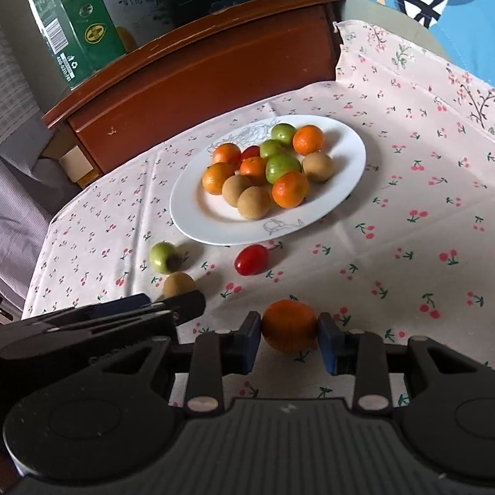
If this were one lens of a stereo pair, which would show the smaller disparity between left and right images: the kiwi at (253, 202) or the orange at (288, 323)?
the kiwi

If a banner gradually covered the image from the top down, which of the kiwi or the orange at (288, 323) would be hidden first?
the kiwi

